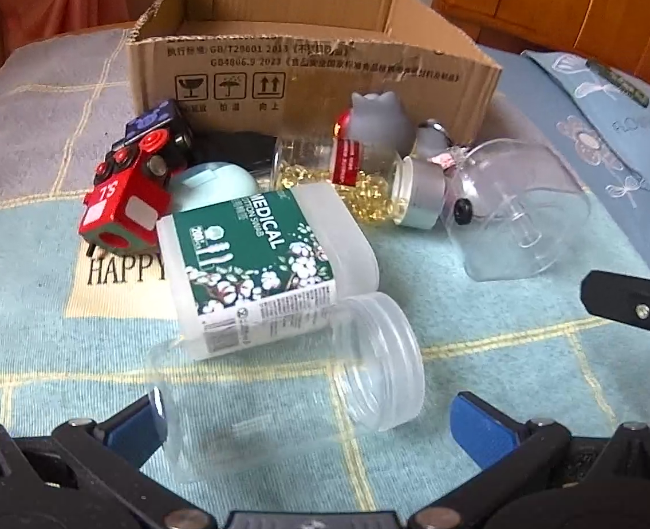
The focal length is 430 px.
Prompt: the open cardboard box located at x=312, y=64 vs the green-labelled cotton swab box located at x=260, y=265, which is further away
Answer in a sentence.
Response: Comparing the open cardboard box located at x=312, y=64 with the green-labelled cotton swab box located at x=260, y=265, the object at greater depth is the open cardboard box.

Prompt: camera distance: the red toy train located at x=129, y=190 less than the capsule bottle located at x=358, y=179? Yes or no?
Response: Yes.

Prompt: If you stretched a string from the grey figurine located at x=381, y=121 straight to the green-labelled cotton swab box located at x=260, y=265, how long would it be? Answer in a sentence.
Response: The green-labelled cotton swab box located at x=260, y=265 lies at a distance from the grey figurine located at x=381, y=121 of about 5.2 inches.

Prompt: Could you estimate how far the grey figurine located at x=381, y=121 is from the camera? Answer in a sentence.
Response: The grey figurine located at x=381, y=121 has a depth from the camera of 9.6 inches.

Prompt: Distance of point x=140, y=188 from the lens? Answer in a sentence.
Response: Along the camera's viewing axis, point x=140, y=188 is 7.3 inches out.

